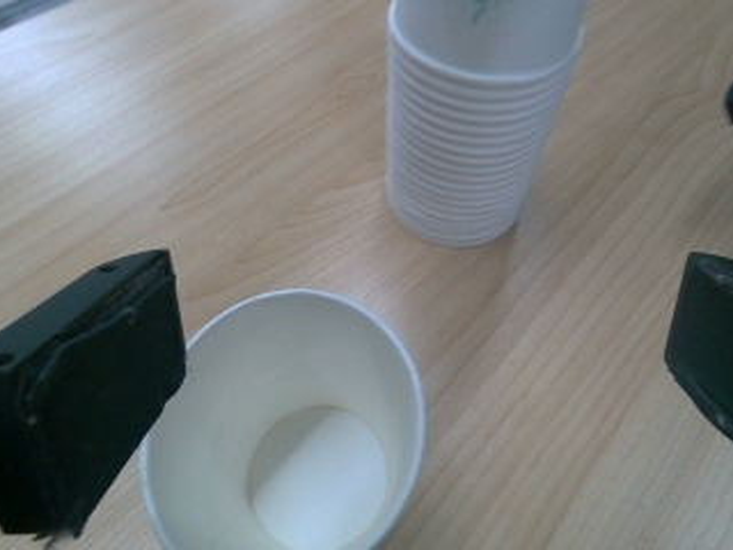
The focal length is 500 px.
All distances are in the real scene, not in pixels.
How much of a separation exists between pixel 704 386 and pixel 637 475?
0.136 meters

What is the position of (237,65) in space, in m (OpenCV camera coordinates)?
(-0.083, -0.136, 0.326)

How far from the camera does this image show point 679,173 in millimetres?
270

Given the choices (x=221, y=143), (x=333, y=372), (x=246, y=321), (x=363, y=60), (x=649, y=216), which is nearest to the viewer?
(x=246, y=321)

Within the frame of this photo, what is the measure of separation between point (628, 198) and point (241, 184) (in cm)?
21.0

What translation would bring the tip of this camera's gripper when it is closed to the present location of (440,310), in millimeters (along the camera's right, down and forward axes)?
(18, 14, 118)

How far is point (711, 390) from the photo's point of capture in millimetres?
76

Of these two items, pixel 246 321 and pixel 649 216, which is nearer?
pixel 246 321

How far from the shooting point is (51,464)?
61mm

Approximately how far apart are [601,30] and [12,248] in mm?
386

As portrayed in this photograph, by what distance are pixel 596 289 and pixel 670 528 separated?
10.3 centimetres

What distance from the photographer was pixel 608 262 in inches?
9.46

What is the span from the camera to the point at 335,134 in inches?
11.46

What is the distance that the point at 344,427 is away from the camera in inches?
7.95

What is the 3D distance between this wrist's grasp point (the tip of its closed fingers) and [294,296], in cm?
5.3

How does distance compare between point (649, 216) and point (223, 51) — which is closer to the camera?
point (649, 216)

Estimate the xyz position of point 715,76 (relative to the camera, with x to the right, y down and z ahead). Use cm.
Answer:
(23.1, -13.1, 31.4)

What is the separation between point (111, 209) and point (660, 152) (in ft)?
1.003

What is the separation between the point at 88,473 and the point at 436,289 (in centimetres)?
18.2

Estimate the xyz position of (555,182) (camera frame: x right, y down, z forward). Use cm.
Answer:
(10.4, -5.1, 26.8)

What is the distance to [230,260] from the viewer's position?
0.246 meters

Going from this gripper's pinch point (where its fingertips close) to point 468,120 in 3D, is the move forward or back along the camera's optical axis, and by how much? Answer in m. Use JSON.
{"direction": "forward", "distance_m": 0.069}

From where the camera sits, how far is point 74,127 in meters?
0.298

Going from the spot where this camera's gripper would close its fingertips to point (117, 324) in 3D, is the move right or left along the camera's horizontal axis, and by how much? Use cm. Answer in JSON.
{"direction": "left", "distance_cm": 5.1}

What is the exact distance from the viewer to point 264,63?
327mm

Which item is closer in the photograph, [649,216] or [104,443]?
[104,443]

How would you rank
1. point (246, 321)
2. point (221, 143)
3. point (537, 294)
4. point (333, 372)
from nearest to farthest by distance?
point (246, 321) → point (333, 372) → point (537, 294) → point (221, 143)
